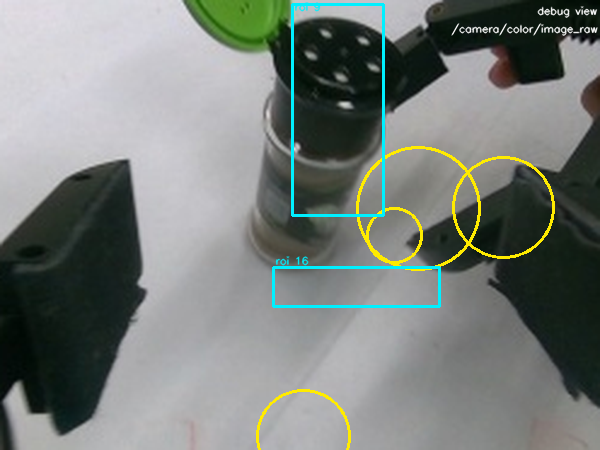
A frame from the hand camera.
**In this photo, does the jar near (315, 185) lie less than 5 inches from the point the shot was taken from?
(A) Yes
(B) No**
B

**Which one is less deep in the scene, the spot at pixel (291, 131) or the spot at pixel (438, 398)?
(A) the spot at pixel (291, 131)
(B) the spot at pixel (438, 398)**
A

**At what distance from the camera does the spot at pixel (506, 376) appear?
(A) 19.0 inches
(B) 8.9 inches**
B

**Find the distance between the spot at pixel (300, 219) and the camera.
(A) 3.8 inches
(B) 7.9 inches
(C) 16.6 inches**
B

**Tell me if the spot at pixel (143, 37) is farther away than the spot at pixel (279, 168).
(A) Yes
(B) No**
A

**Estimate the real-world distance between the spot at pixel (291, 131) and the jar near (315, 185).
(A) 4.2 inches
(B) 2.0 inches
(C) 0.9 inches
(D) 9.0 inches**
C

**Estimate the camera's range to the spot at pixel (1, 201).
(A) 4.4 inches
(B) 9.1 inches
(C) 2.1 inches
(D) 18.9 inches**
B

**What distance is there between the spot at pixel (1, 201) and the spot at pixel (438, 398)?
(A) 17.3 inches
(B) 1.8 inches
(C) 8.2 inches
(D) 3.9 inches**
C

